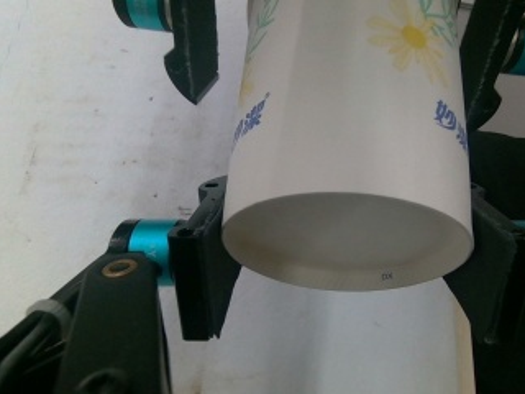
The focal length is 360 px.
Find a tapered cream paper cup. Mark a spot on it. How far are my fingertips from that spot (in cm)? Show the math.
Where the fingertips would meet: pixel (335, 220), depth ≈ 11.4 cm
Tapered cream paper cup: pixel (346, 217), depth ≈ 6.8 cm
Forward = object depth - fingertip depth = 6.8 - 11.4 = -4.6 cm
Right of the fingertips ≈ -0.2 cm
Down from the fingertips ≈ -0.4 cm
Distance = √(forward² + right² + down²) = √((-4.6)² + (-0.2)² + (-0.4)²) = 4.6 cm
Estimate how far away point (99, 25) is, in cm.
25.4
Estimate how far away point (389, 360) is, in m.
0.20
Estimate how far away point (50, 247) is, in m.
0.20
